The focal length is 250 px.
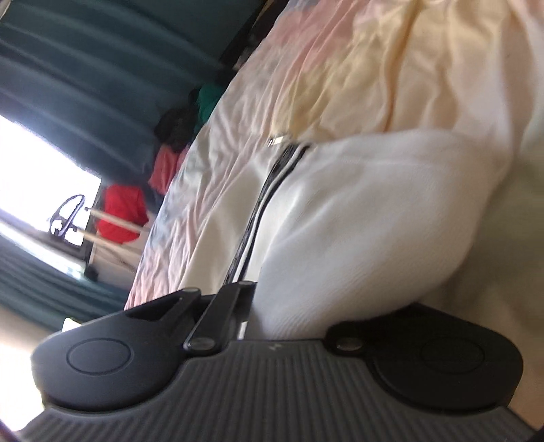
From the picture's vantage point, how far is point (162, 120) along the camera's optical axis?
4.513 ft

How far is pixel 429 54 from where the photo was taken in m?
0.153

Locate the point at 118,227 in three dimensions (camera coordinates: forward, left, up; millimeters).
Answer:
(1188, 871, -70)

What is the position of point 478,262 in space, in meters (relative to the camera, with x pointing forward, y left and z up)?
(0.094, -0.098, -0.024)

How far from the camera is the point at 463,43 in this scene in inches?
4.83

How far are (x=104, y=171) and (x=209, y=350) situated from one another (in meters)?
1.659

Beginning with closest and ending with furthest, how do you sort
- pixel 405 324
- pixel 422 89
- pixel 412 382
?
pixel 412 382 → pixel 405 324 → pixel 422 89

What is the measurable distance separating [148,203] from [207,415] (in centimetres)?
145.4

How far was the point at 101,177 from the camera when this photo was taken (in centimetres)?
129.5

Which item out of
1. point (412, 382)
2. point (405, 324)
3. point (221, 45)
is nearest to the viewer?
point (412, 382)

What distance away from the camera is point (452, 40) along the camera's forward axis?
0.133 m

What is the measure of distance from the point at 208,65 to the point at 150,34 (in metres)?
0.472

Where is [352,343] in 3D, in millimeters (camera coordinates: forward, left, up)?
(57, -19, -33)

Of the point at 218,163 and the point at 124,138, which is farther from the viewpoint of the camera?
the point at 124,138

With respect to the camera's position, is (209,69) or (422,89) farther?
(209,69)

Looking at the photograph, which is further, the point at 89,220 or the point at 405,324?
the point at 89,220

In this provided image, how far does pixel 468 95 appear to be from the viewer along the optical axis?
12.0 centimetres

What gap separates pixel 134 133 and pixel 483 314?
1680 millimetres

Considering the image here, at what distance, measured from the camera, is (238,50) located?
1.387 meters

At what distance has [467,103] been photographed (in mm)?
120

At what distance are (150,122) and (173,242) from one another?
1.254 meters

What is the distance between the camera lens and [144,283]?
53.3 cm

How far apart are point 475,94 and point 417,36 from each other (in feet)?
0.335
